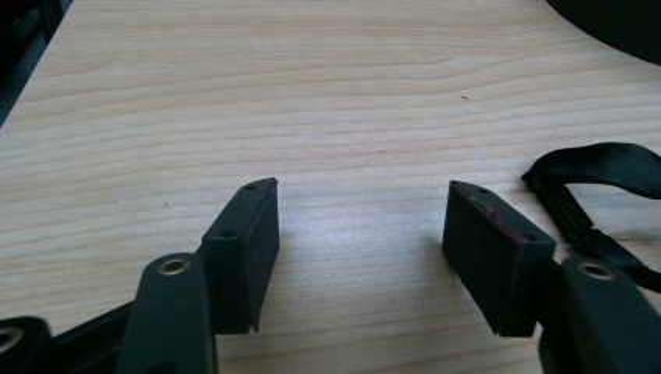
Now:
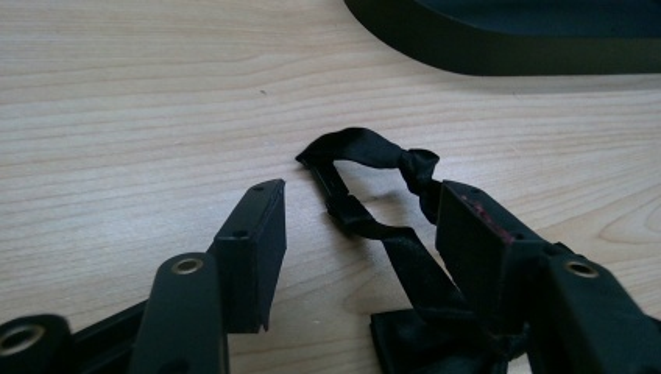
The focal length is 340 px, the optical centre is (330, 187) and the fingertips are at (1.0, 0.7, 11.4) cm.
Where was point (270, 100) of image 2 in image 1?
[474, 107]
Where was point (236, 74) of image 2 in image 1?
[432, 77]
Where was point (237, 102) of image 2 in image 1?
[437, 107]
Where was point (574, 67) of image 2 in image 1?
out of view
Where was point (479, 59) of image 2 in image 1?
out of view
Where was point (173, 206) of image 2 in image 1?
[381, 222]
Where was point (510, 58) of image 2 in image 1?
out of view
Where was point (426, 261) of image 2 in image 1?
out of view
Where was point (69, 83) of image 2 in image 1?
[269, 84]
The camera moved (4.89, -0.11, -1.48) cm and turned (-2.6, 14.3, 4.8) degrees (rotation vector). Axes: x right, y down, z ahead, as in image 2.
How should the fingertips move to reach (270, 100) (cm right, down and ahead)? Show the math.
Match in image 1: (474, 107)
Lens distortion: small
Without the rotation = (474, 107) rotated by (2.6, -14.3, -4.8) degrees = (376, 89)
Shift in x = 376 - 270 = 106 px
Pixels from centre = 376 - 330 = 46 px
Depth = (focal length × move right - pixels from centre × move ahead) / shift = (340 × 4.89 - 46 × (-1.48)) / 106 = (1662.6 - (-68.08)) / 106 = 1730.68 / 106 = 16.3 cm
Right of the camera = (x - centre x) × depth / focal length = (270 - 330) × 16.3 / 340 = -2.9 cm
Down from the camera = (y - centre y) × depth / focal length = (100 - 187) × 16.3 / 340 = -4.2 cm
Offset = (right, down, depth) - fingertips = (-2.9, -4.2, 16.3) - (1.0, 0.7, 11.4) = (-3.9, -4.9, 4.9) cm
Would closing now pinch that exact spot? no
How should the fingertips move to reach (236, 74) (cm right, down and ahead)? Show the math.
Match in image 1: (432, 77)
Lens distortion: small
Without the rotation = (432, 77) rotated by (2.6, -14.3, -4.8) degrees = (335, 60)
Shift in x = 335 - 236 = 99 px
Pixels from centre = 335 - 330 = 5 px
Depth = (focal length × move right - pixels from centre × move ahead) / shift = (340 × 4.89 - 5 × (-1.48)) / 99 = (1662.6 - (-7.4)) / 99 = 1670 / 99 = 16.9 cm
Right of the camera = (x - centre x) × depth / focal length = (236 - 330) × 16.9 / 340 = -4.7 cm
Down from the camera = (y - centre y) × depth / focal length = (74 - 187) × 16.9 / 340 = -5.6 cm
Offset = (right, down, depth) - fingertips = (-4.7, -5.6, 16.9) - (1.0, 0.7, 11.4) = (-5.7, -6.3, 5.5) cm
Would closing now pinch that exact spot? no
